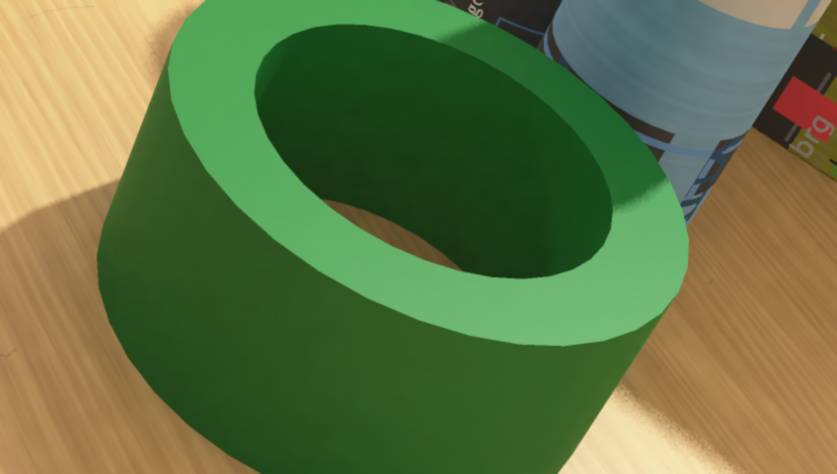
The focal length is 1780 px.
camera to the point at <547, 439> distance pls
1. 21 in
2. 49 in
3. 13 in
4. 32 in
Answer:
3.
Quick one: depth of the point at <180, 93>?
1. 7 in
2. 13 in
Answer:
2.
Compare the point at <59, 434> with the point at <93, 12>: which one is closer to the camera?
1. the point at <59, 434>
2. the point at <93, 12>
Answer:
1.
nearer the camera? the point at <780, 92> or the point at <382, 349>
1. the point at <780, 92>
2. the point at <382, 349>
Answer:
2.
How far is the point at <524, 31> from where the picture was taken?
1. 18 in
2. 33 in
Answer:
1.
